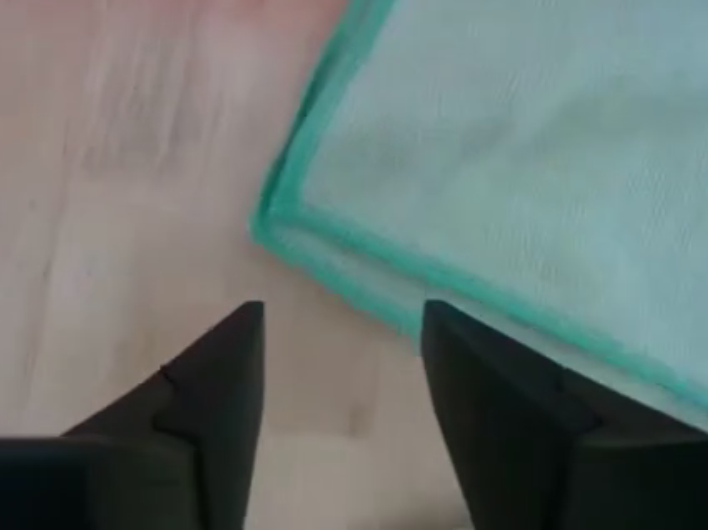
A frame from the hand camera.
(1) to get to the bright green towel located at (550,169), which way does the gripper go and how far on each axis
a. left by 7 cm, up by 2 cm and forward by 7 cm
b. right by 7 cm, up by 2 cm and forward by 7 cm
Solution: b
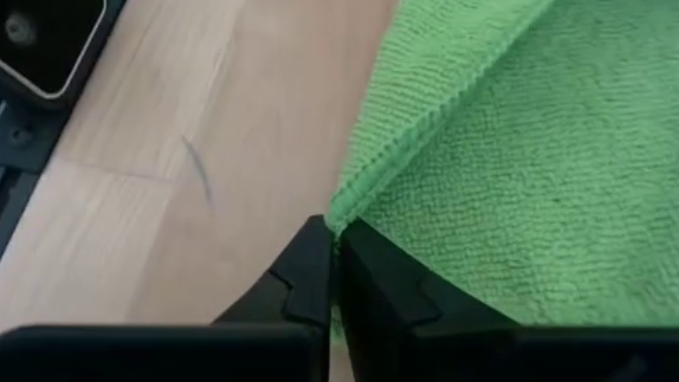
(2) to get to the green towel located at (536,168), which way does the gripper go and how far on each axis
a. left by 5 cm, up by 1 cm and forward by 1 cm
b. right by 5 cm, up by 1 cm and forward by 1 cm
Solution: b
